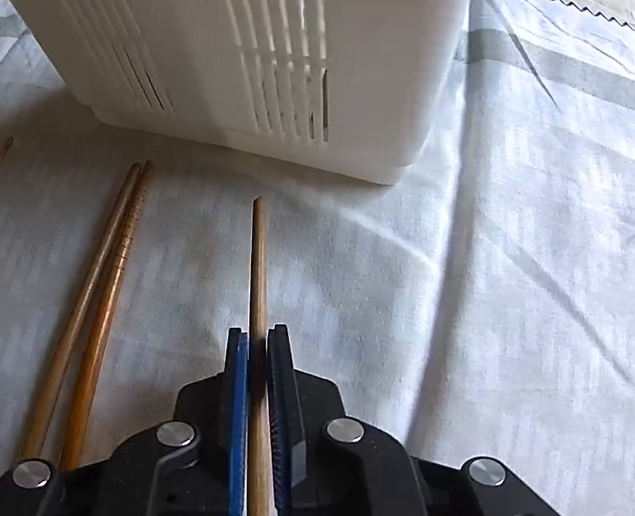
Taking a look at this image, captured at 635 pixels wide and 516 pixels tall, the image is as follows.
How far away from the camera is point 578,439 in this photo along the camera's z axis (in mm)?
128

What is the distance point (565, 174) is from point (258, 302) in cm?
13.0

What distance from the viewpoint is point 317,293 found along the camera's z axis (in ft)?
0.485

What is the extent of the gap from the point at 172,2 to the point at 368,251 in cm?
9.8

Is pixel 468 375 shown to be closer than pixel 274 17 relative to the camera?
No

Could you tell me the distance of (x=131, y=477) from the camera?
0.065 meters

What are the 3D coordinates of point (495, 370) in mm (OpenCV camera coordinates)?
(58, 36, 138)

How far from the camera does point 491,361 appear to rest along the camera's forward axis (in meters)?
0.139

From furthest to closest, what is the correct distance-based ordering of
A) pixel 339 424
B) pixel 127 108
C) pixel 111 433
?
pixel 127 108 → pixel 111 433 → pixel 339 424

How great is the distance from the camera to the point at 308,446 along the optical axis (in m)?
0.080

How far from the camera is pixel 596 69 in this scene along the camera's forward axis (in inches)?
7.27

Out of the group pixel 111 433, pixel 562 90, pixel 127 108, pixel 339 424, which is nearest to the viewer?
pixel 339 424

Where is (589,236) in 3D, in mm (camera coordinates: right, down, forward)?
(105, -7, 154)

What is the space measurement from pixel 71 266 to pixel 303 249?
0.086 meters

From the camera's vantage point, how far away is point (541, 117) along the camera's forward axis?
17.3cm

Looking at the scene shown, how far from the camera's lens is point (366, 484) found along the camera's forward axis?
2.67 inches

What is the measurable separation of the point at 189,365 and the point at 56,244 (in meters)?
0.072

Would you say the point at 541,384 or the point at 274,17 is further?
the point at 541,384

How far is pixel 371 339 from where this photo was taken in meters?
0.143

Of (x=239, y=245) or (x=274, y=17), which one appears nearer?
(x=274, y=17)

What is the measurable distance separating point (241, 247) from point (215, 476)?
3.61 inches

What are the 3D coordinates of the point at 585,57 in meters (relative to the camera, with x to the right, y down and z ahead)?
(0.140, -0.097, 0.187)

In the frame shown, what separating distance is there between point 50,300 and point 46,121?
0.089 m
